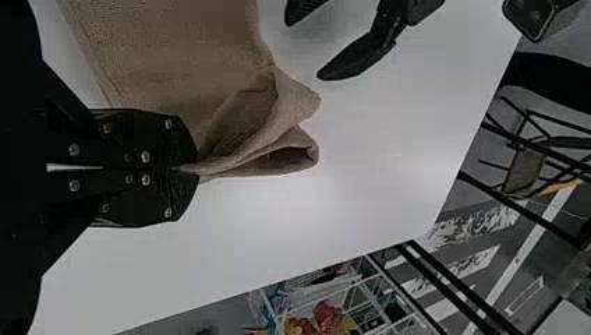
So which is further, the towel at (173, 56) or the surface at (462, 244)?
Answer: The surface at (462, 244).
is the surface at (535, 168) nearer to camera compared to the surface at (261, 20)
Write 1 for yes and 0 for no.
Answer: 0
Which is nearer in depth, the surface at (574, 313) or the surface at (540, 109)?
Answer: The surface at (540, 109).
How far is the surface at (449, 239) from me, looking through this camera?
Answer: 3.00 m.
Could you work out the distance between the surface at (547, 309) and the towel at (173, 56)?
Answer: 10.84 m.
Where along the depth axis is the surface at (547, 309), counting from the camera?
Answer: 7.93 m.
